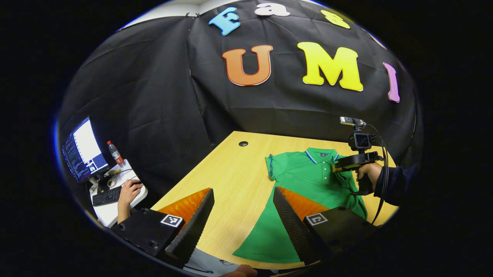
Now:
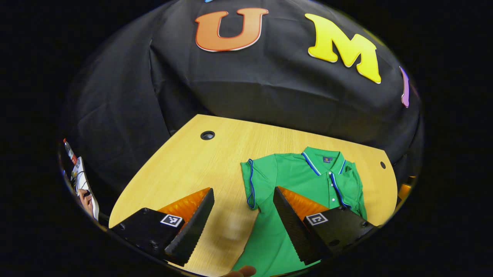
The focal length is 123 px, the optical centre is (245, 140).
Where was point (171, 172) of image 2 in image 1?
[221, 164]
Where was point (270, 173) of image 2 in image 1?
[283, 162]
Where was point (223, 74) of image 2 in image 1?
[250, 103]
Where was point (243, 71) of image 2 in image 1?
[263, 101]
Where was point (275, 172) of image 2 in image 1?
[286, 162]
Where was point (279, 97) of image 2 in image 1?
[288, 116]
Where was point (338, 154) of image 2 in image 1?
[332, 151]
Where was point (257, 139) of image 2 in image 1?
[276, 145]
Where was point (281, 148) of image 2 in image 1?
[291, 149]
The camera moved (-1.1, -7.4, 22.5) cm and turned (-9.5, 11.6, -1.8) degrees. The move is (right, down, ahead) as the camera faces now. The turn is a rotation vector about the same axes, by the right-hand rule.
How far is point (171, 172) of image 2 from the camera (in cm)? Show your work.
Match in image 1: (221, 164)
Lens distortion: too large to triangulate
Depth by eye ≈ 28.9 cm
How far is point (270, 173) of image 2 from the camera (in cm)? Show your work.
Match in image 1: (283, 162)
Lens distortion: too large to triangulate
Depth by eye ≈ 30.7 cm
